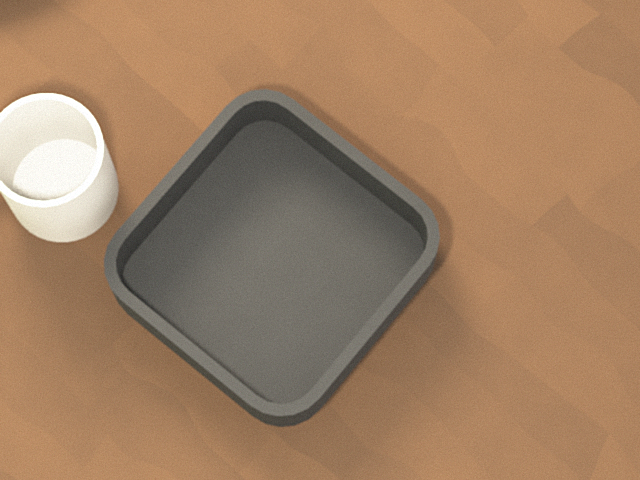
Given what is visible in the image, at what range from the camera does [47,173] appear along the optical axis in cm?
116.6

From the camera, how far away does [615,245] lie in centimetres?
115.8

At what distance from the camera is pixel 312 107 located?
118.0cm

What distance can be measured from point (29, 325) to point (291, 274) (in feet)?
0.535

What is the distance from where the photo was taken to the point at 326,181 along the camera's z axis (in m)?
1.165

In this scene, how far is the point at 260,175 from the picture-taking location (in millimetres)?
1166

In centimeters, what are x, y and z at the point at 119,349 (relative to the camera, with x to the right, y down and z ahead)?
(-12.2, 6.7, 114.3)

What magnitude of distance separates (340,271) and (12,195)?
0.208 meters

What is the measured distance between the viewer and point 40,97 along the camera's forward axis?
3.588ft

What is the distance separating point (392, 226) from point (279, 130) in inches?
3.69

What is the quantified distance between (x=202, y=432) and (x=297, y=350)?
76 millimetres

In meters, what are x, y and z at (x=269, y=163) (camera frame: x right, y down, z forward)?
(-0.031, -0.048, 1.168)

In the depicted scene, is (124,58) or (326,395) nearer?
(326,395)

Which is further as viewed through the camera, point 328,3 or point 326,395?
point 328,3

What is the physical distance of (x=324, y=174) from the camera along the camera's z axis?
45.92 inches

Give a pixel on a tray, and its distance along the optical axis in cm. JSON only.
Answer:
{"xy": [272, 257], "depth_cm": 115.3}

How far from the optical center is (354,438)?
3.704 feet
